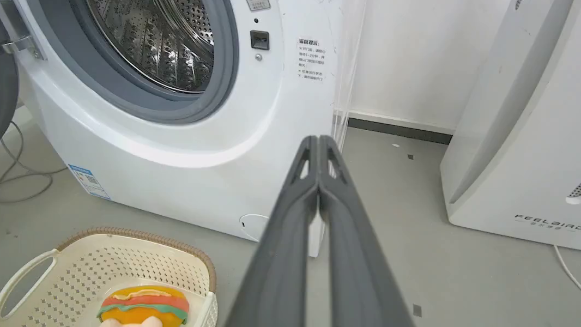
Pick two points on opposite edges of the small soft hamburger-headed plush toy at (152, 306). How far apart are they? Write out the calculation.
Real size ≈ 14.3 cm
Endpoints: (101, 306), (188, 306)
Apparent size = 188 - 101 = 87 px
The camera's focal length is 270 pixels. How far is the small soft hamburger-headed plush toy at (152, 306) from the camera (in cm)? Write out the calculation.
Distance = focal length · real size / apparent size = 270 · 14.3 / 87 = 44.4 cm
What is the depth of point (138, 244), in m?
0.48
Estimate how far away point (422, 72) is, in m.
0.80
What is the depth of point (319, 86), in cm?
31.9
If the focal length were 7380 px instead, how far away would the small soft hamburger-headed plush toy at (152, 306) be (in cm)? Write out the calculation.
Distance = focal length · real size / apparent size = 7380 · 14.3 / 87 = 1213.0 cm
